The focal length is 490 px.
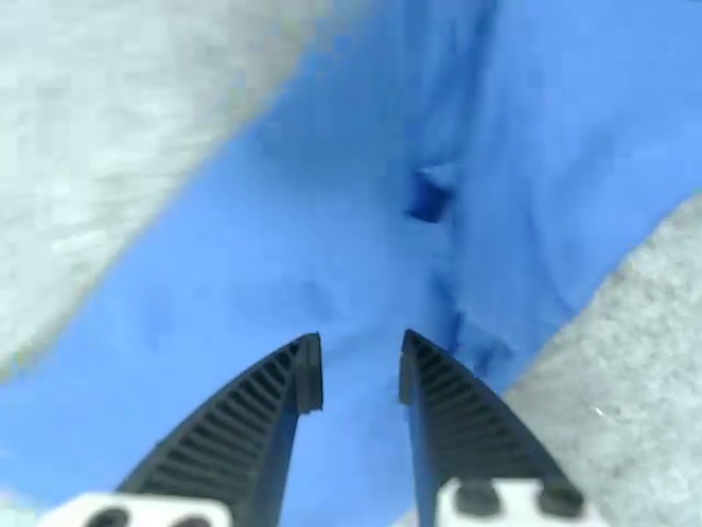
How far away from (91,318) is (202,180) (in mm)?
74

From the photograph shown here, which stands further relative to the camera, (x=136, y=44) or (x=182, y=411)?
(x=182, y=411)

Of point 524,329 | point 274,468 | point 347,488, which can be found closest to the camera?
point 274,468

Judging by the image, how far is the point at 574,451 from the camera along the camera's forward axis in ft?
0.640

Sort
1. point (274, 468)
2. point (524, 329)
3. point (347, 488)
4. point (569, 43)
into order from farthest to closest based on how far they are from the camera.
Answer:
point (347, 488), point (524, 329), point (569, 43), point (274, 468)

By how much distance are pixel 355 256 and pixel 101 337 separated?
109 mm

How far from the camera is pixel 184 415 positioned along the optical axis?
8.09 inches

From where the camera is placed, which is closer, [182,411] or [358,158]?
[358,158]

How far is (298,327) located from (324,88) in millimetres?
88

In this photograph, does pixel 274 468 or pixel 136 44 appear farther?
pixel 136 44

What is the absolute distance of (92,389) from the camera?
0.677ft

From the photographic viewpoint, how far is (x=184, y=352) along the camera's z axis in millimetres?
199

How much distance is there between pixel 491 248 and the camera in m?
0.179

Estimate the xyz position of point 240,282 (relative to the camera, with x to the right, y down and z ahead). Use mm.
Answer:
(-41, 7, 190)

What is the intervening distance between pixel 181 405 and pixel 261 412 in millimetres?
119

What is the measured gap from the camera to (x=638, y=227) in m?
0.173

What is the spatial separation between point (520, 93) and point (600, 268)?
68 millimetres

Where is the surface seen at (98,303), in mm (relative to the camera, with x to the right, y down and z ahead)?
(-99, 15, 197)

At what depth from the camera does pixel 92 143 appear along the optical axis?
18.1 centimetres

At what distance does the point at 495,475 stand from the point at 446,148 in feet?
0.385

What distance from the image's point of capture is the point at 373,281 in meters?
0.185

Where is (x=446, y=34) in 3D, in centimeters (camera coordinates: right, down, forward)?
(3.2, -7.5, 16.2)

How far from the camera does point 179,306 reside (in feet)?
0.638
